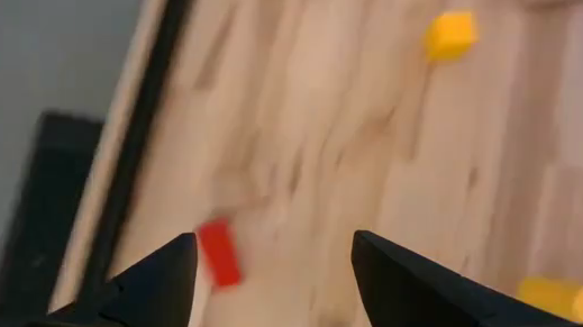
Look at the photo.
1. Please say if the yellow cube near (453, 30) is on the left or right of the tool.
Right.
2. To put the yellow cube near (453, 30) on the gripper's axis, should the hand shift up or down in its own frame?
Up.
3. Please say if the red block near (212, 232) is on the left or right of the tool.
Left.
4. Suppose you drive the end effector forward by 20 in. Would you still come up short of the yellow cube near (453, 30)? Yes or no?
No.
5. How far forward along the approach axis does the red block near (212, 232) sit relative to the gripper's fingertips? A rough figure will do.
0.19 m.
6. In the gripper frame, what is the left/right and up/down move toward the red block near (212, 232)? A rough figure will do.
Left 0.04 m, down 0.09 m.
